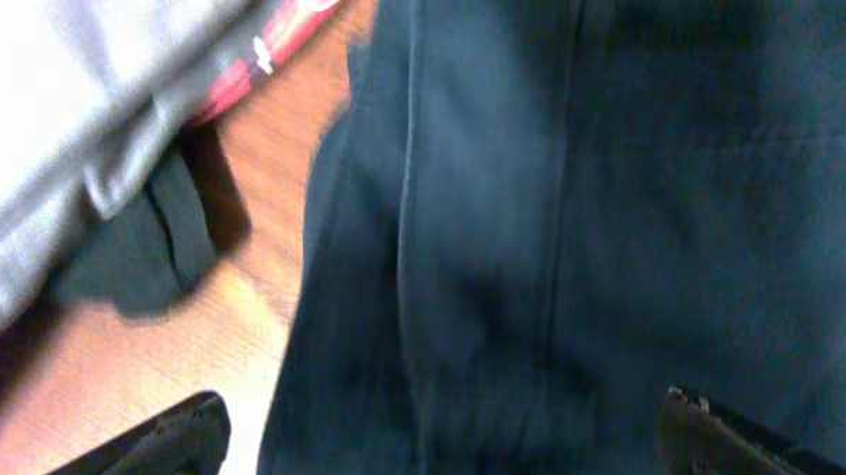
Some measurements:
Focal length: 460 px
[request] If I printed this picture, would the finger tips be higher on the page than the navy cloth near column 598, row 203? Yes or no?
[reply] No
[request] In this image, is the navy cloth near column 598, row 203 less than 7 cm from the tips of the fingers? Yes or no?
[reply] No
